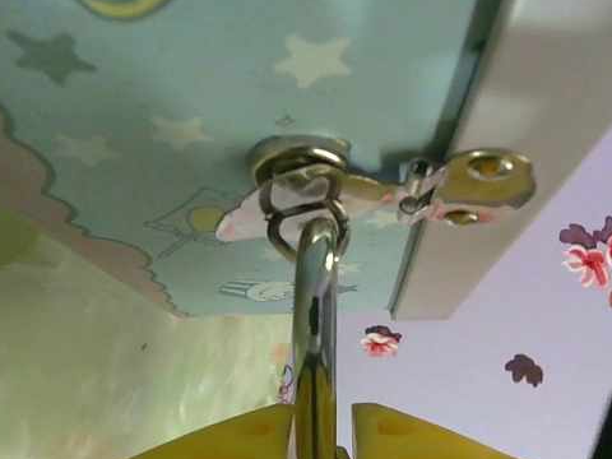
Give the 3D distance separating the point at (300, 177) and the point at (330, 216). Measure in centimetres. That's roughly 1 centimetre.
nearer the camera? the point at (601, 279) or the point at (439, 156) The point at (439, 156) is nearer.
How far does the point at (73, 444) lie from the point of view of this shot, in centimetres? About 15 centimetres from the camera.
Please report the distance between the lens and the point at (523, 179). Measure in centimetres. Roughly 6 centimetres.
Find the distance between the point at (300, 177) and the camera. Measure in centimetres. The point at (300, 177) sits about 6 centimetres away.
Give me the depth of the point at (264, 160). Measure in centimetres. Roughly 6 centimetres from the viewpoint.
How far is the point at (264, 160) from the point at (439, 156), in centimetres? The distance is about 2 centimetres.
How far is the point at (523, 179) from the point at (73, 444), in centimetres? My estimate is 15 centimetres.
